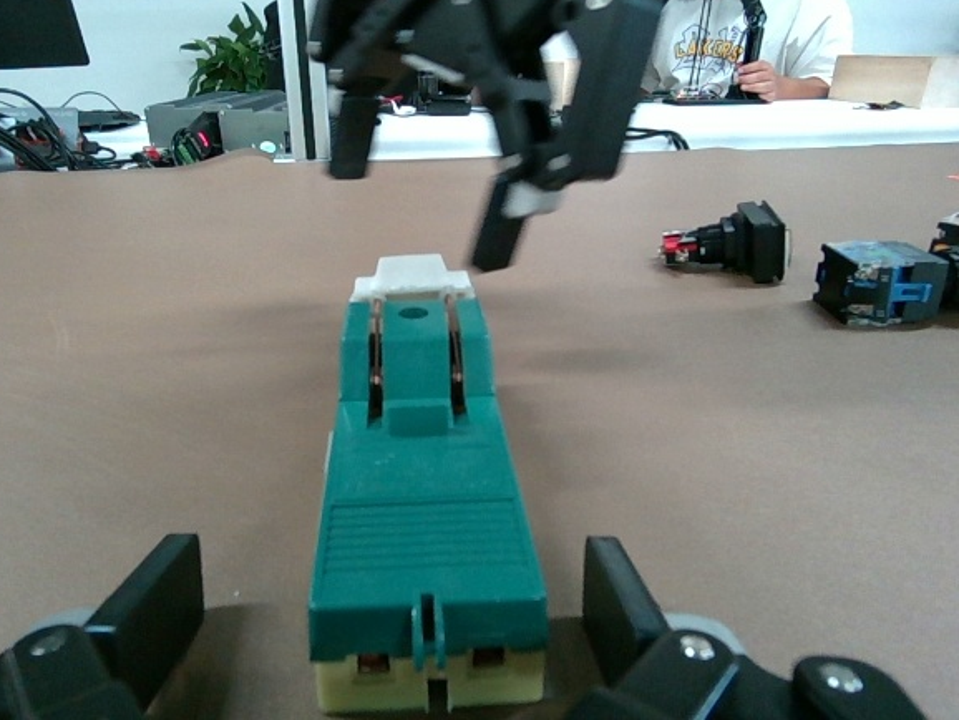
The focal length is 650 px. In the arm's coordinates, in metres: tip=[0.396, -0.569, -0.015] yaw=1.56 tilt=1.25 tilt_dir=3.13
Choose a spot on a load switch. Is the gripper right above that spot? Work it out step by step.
Load switch: at (425, 486)
Spot straight below the gripper: (392, 572)
Gap right in the picture ≈ 0.009 m
Gap up in the picture ≈ -0.009 m (as if seen from straight overhead; perspective puts the point's pixel above the landing spot)
Picture right, in the arm's axes = (cos(yaw), sin(yaw)) = (cos(1.56), sin(1.56)) = (0.011, 1.000)
Picture up, in the arm's axes = (-sin(yaw), cos(yaw)) = (-1.000, 0.011)
Move = gap right · picture right + gap up · picture up = 0.009 · (0.011, 1.000) + (-0.009) · (-1.000, 0.011) = (0.009, 0.009) m
New position = tip + move = (0.396, -0.569) + (0.009, 0.009) = (0.405, -0.560) m
Length of the move = √(0.009² + 0.009²) = 0.013 m
Lined up (within 0.02 m)? 0.013 < 0.02, so yes
